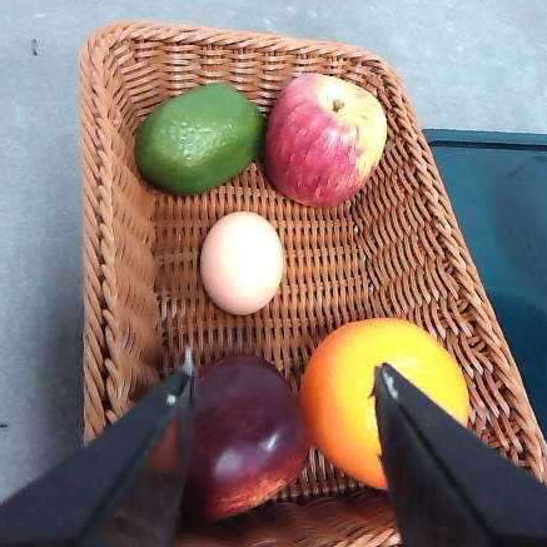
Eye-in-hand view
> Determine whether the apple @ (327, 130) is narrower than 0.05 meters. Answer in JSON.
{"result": false}
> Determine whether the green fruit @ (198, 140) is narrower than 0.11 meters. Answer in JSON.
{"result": true}
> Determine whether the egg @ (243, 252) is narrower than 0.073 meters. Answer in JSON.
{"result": true}
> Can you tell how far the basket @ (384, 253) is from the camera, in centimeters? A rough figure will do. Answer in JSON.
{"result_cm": 34}
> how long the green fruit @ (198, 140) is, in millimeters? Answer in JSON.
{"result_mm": 76}
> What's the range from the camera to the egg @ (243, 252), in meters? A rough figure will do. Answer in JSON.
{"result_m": 0.29}
